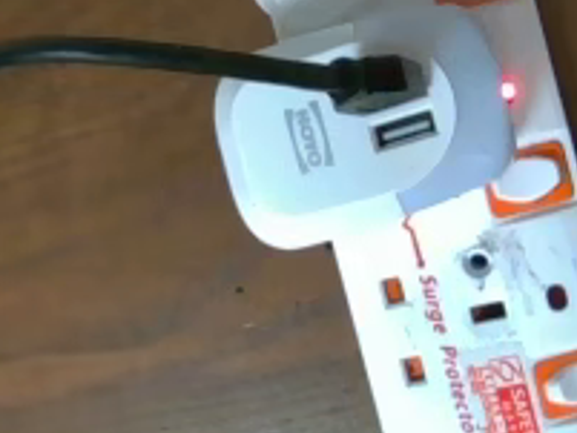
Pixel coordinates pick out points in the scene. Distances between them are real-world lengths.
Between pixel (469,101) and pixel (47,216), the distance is 15.1cm.
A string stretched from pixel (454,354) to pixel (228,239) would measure 7.9cm.
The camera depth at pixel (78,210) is 30.3cm.
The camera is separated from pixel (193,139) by 29.3cm.
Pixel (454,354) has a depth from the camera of 25.5cm.
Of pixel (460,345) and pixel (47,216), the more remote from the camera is pixel (47,216).
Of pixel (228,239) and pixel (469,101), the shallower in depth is pixel (469,101).
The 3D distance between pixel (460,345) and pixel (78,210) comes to 13.0cm.
